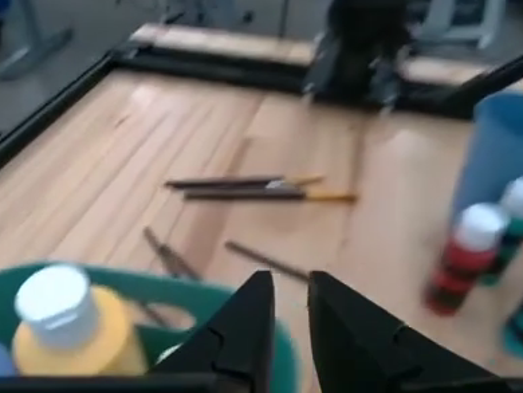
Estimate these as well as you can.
Operator: The arm nudges the yellow bottle seen at x=77, y=335 directly toward the red paint bottle seen at x=470, y=250. In which image direction does the yellow bottle seen at x=77, y=335 move, right or left?
[1] left [2] right
Robot: 2
Operator: If the image is revealed gradually from the bottom up, which of the yellow bottle seen at x=77, y=335 or the red paint bottle seen at x=470, y=250 appears last?
[1] the red paint bottle [2] the yellow bottle
Robot: 1
Operator: Putting the yellow bottle seen at x=77, y=335 into the spot the red paint bottle seen at x=470, y=250 currently occupies means moving it which way in the image, right or left?
[1] left [2] right
Robot: 2
